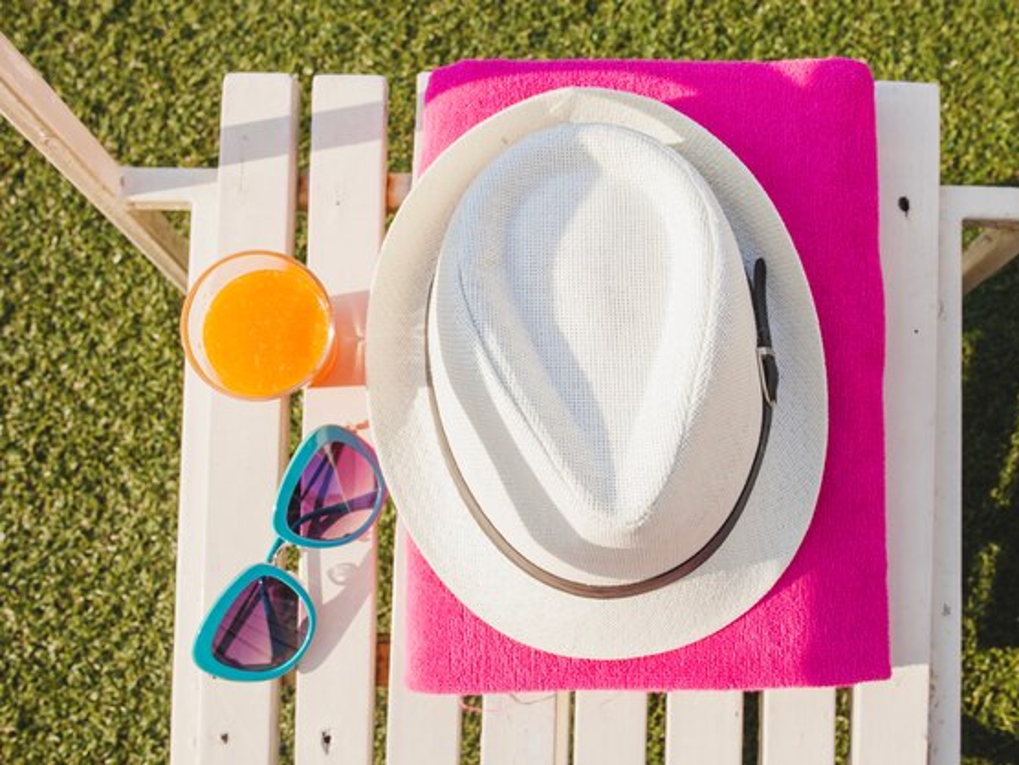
[request] The hat crown — how long is it?
[reply] It's about 21 centimeters long.
[request] The sunglasses: how long?
[reply] Estimated 15 centimeters.
[request] the hat crown, width
[reply] Approximately 15 centimeters.
